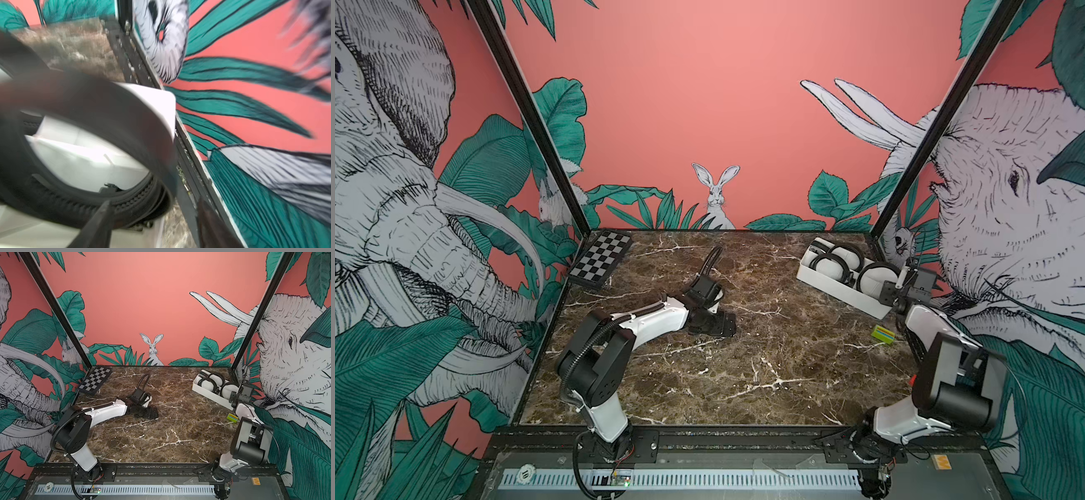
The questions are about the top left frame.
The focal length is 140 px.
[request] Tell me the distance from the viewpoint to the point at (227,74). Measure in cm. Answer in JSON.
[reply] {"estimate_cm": 17.6}
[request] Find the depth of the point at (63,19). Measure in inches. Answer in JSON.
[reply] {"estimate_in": 12.1}
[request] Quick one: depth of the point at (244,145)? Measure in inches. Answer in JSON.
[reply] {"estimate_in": 7.3}
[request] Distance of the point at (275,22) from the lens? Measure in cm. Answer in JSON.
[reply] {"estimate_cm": 12.2}
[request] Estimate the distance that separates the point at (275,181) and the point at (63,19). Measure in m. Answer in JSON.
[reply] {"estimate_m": 0.482}
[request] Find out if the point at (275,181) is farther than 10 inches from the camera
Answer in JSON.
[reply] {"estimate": false}
